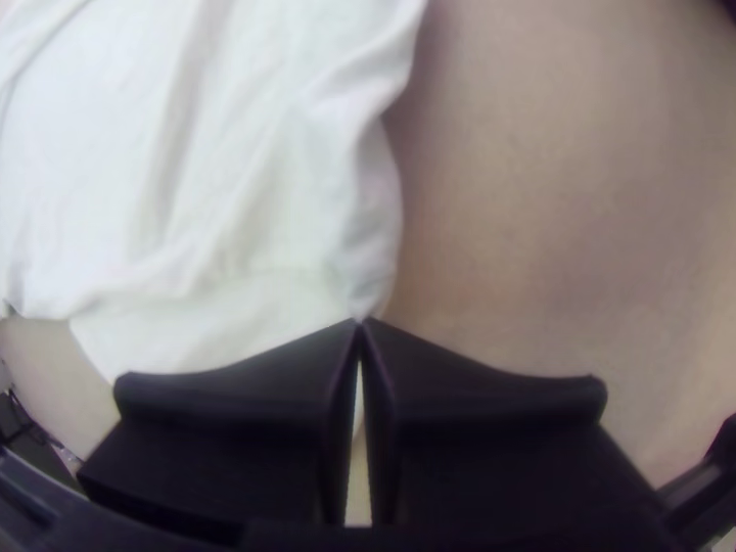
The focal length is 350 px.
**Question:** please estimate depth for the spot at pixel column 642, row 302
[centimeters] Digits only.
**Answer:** 11.0

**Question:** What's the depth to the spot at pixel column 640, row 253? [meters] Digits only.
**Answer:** 0.105

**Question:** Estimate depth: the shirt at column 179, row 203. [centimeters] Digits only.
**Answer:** 13.6

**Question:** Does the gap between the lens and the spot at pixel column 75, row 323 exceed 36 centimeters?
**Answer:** Nope

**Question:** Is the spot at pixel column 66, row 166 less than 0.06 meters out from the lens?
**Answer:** Nope

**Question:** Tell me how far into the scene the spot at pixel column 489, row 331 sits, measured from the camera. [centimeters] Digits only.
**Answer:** 12.6

